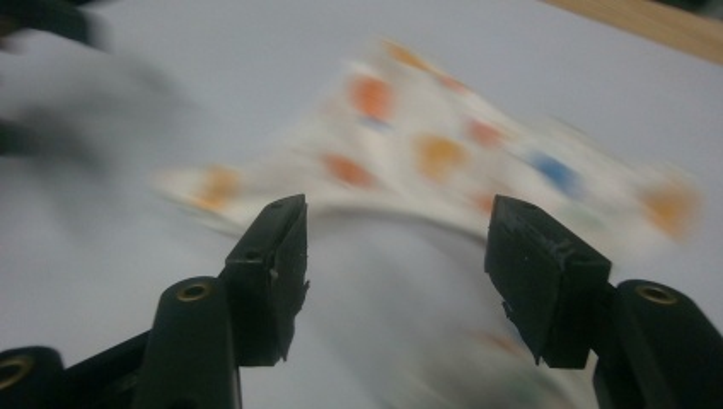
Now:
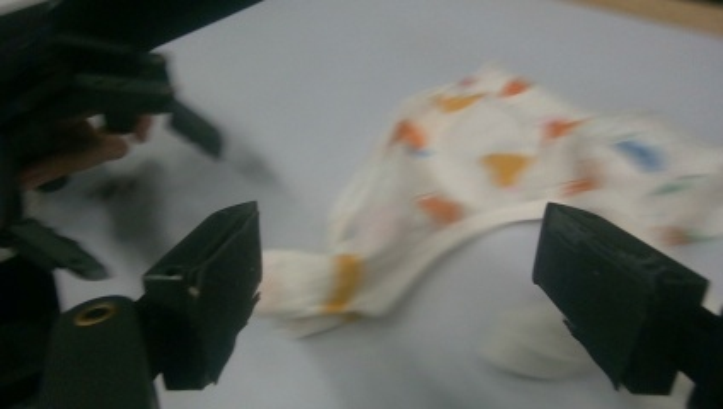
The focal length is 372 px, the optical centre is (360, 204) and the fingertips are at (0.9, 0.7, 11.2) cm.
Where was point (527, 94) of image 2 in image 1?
[468, 92]
